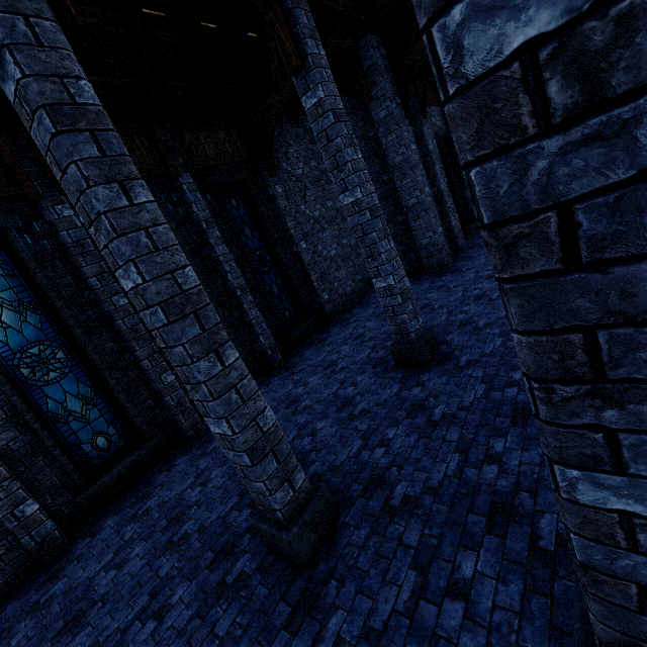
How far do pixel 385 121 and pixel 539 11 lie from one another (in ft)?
38.5

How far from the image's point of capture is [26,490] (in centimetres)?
550

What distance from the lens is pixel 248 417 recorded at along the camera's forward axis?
325 centimetres

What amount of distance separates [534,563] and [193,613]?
3523 mm

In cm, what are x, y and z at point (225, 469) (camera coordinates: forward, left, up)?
(590, 178, -266)

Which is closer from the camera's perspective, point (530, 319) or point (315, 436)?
point (530, 319)

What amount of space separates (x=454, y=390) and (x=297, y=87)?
558cm

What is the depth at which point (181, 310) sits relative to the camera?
9.54 ft

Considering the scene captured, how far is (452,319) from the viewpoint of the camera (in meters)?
7.78

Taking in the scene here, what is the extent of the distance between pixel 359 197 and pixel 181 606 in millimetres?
6146

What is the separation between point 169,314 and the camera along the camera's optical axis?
2.84 metres

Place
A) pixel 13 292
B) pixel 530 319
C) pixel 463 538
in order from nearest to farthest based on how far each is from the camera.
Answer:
pixel 530 319 < pixel 463 538 < pixel 13 292

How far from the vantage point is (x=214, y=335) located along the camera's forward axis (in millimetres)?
3119

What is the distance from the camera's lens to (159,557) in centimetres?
456

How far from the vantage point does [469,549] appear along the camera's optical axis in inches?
119

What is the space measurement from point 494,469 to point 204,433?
6.30 m

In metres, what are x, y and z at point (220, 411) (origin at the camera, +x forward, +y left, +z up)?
(3.10, 0.98, -0.85)

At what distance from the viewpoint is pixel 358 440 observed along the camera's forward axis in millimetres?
5117

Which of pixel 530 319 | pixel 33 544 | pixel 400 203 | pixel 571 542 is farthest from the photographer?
pixel 400 203

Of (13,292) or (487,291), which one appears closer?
(13,292)

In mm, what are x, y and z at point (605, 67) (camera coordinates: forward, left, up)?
(770, -670, 610)

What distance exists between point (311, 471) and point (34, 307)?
19.9 ft
